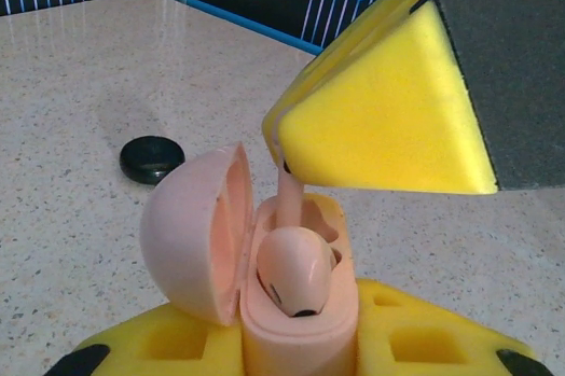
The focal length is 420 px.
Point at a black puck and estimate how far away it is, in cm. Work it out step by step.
Location: (150, 157)
Edges: (126, 176), (170, 140)
Apparent size = √((170 − 126)² + (176 − 140)²) = 57 px
Physical size ≈ 4.5 cm
Distance from the camera = focal length × physical size / apparent size = 420 × 4.5 / 57 = 33.2 cm
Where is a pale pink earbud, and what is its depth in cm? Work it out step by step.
Location: (297, 262)
Edges: (296, 226), (296, 316)
Apparent size = 316 − 226 = 90 px
Physical size ≈ 1.5 cm
Distance from the camera = focal length × physical size / apparent size = 420 × 1.5 / 90 = 7.0 cm
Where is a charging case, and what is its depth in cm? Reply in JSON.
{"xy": [203, 233], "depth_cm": 6.2}
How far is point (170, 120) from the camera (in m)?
0.401
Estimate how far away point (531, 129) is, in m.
0.072
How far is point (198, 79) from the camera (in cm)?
48.1
